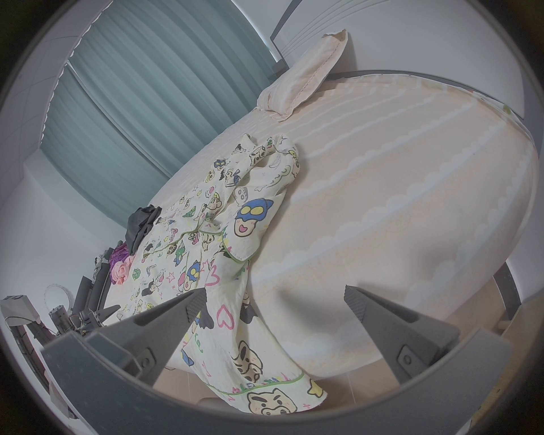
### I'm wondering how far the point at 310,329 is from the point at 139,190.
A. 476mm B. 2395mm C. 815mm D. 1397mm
B

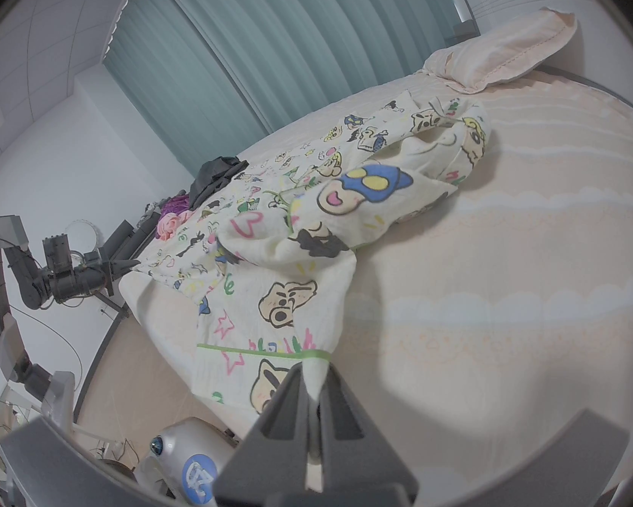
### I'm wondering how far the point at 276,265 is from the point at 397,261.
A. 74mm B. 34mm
A

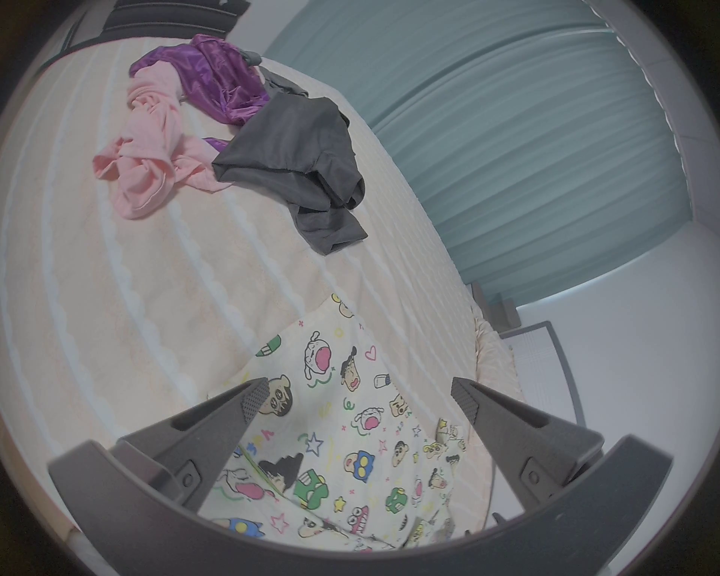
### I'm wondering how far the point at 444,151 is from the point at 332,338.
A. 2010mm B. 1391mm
B

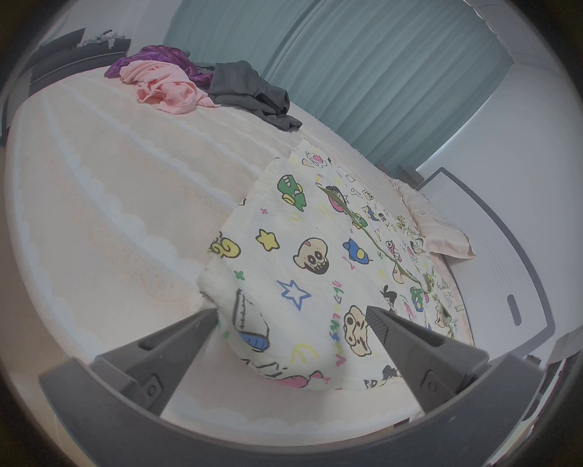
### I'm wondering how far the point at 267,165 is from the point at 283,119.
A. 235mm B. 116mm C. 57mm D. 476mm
A

